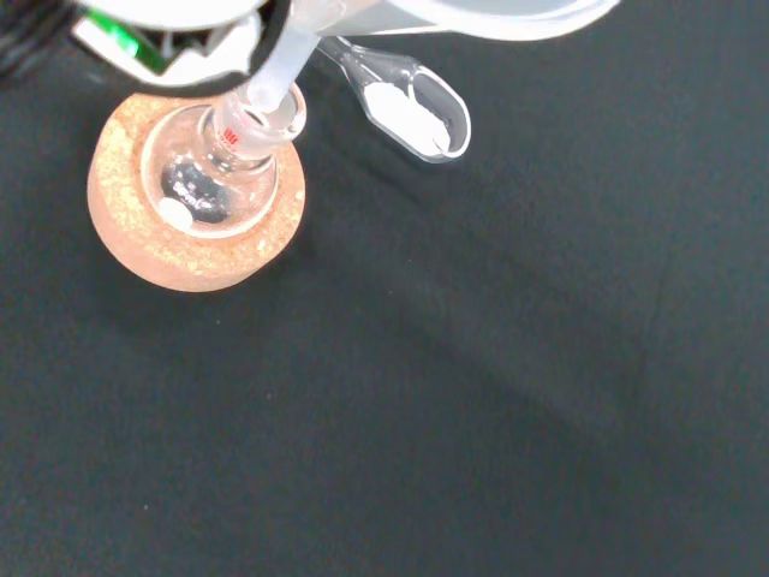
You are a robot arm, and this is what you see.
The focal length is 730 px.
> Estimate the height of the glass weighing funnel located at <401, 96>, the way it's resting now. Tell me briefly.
It's 0.018 m tall.
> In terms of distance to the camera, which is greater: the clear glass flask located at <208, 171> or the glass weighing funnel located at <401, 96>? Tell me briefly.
the glass weighing funnel
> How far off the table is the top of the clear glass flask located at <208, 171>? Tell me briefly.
It reaches 0.099 m.
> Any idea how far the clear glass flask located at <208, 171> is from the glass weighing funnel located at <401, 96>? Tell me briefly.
Approximately 0.132 m.
